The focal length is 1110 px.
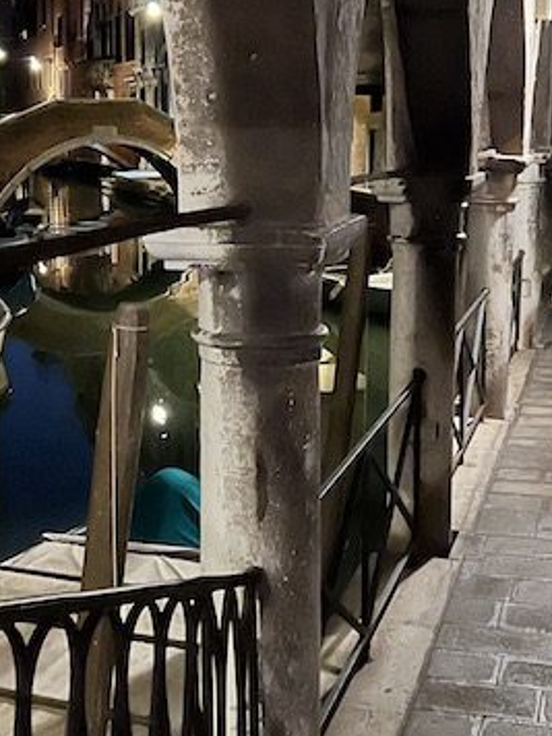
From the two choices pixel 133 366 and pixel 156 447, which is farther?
pixel 156 447

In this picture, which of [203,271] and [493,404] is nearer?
[203,271]

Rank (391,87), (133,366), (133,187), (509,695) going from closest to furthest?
(133,366) → (509,695) → (391,87) → (133,187)

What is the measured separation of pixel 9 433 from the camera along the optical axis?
49.6 ft

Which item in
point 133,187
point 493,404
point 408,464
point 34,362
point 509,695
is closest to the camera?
point 509,695

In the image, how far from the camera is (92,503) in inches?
126

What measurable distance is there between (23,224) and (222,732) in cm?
2539

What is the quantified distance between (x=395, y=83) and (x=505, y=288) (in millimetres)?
3310

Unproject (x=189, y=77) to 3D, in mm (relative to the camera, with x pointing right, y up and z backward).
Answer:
(-226, 757, -2843)

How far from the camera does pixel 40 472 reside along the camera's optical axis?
539 inches

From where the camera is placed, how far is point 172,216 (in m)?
2.70

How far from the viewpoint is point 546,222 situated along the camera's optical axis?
487 inches

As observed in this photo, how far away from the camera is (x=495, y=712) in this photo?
4.38 m

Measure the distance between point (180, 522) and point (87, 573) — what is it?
15.8 feet

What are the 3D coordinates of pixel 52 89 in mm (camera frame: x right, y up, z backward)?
(-10865, 13550, -52690)

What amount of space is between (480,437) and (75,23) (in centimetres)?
4429

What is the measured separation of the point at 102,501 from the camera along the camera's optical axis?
3057 mm

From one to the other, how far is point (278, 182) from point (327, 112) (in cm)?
23

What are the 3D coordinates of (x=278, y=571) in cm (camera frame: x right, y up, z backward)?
(0, -56, -313)

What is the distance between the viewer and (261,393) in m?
3.03

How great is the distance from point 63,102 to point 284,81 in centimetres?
2206

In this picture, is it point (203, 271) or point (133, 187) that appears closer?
point (203, 271)

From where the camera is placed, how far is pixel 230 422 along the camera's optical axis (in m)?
3.06
